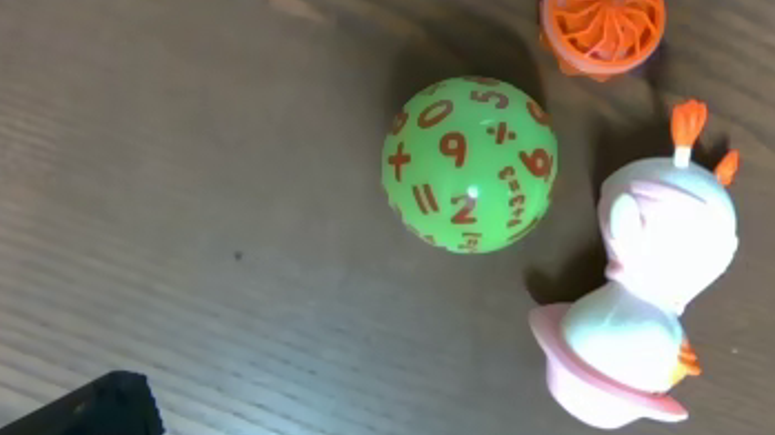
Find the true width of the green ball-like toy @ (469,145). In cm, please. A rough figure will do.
6
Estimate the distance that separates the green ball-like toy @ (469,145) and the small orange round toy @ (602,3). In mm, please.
97
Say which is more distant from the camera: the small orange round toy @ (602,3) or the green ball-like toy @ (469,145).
small orange round toy
